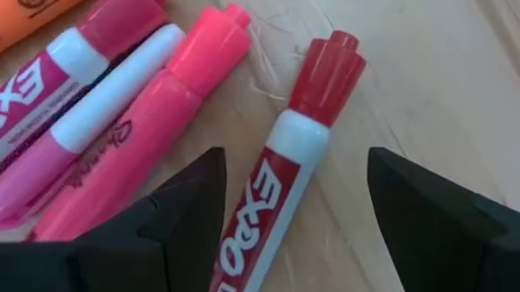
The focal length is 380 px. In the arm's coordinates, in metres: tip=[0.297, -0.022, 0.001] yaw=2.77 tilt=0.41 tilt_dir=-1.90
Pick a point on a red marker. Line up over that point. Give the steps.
Red marker: pixel (287, 169)
Going straight down, the gripper lands at: (296, 158)
Error right in the picture ≈ -0.003 m
Error up in the picture ≈ -0.003 m
Picture right, in the arm's axes = (cos(yaw), sin(yaw)) = (cos(2.77), sin(2.77)) = (-0.932, 0.363)
Picture up, in the arm's axes = (-sin(yaw), cos(yaw)) = (-0.363, -0.932)
Move = error right × picture right + error up × picture up = -0.003 × (-0.932, 0.363) + (-0.003) × (-0.363, -0.932) = (0.004, 0.002) m
Goal = tip + move = (0.297, -0.022) + (0.004, 0.002) = (0.301, -0.020) m
Length of the move = √(0.004² + 0.002²) = 0.004 m
Lined up already (within 0.02 m)? 0.004 < 0.02, so yes
